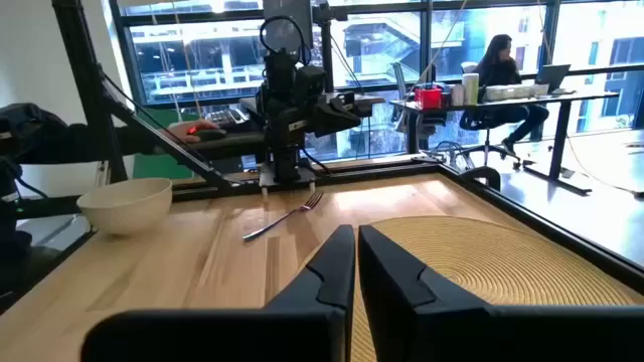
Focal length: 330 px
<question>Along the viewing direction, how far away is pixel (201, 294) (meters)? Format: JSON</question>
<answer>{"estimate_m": 0.402}</answer>
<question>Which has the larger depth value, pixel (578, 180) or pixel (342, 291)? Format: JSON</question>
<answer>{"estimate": "pixel (578, 180)"}</answer>
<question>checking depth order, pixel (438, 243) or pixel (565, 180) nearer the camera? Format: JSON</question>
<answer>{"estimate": "pixel (438, 243)"}</answer>
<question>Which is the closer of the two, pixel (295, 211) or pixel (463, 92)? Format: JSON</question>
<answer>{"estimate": "pixel (295, 211)"}</answer>
